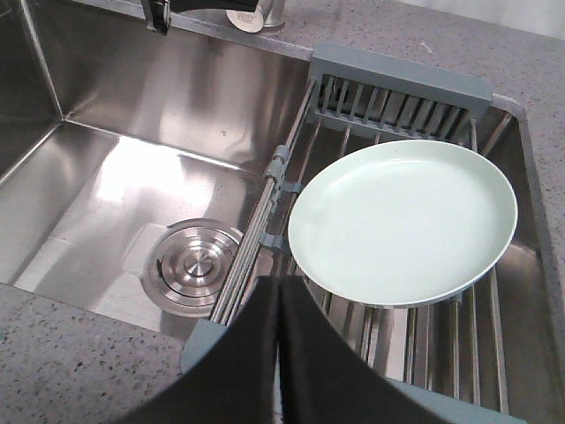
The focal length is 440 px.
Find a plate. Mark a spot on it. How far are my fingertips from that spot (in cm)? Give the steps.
Where the fingertips would meet: pixel (280, 311), depth ~ 12.0 cm
Plate: pixel (404, 221), depth ~ 38.8 cm
Ahead = object depth - fingertip depth = 38.8 - 12.0 = 26.8 cm
Right of the fingertips ~ 11.0 cm
Down from the fingertips ~ -1.2 cm
Straight-line distance = sqrt(ahead**2 + right**2 + down**2) = sqrt(26.8**2 + 11.0**2 + (-1.2)**2) = 29.0 cm
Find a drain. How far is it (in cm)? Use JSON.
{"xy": [187, 265], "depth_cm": 53.4}
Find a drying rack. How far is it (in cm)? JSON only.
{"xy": [372, 97], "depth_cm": 49.4}
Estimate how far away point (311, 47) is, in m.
0.493
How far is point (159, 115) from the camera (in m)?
0.605
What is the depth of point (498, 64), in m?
0.511
